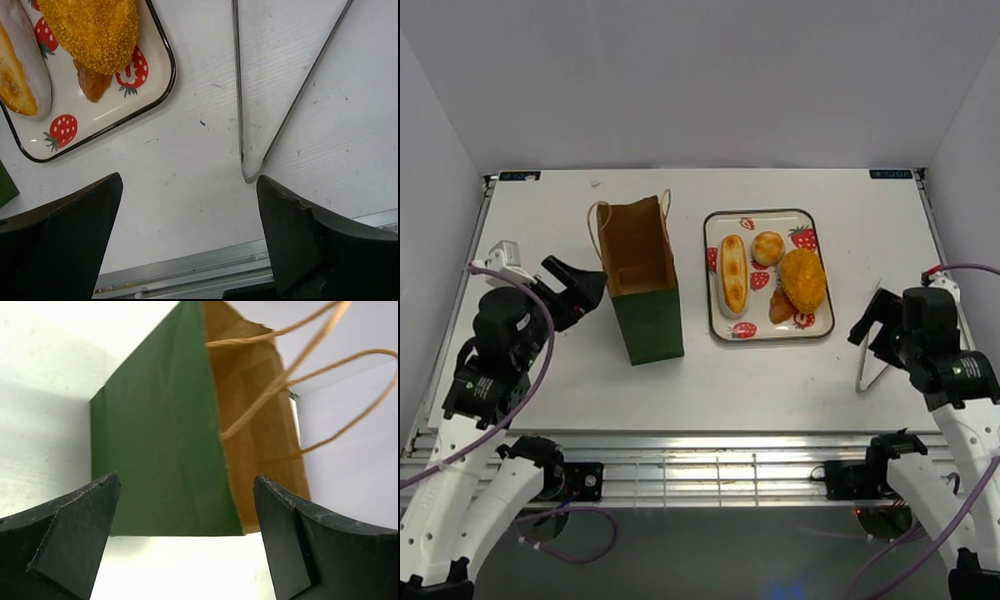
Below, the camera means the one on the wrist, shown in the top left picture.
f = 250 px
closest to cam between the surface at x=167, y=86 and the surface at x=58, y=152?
surface at x=167, y=86
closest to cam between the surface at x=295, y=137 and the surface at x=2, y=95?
surface at x=295, y=137
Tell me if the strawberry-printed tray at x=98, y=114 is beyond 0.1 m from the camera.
yes
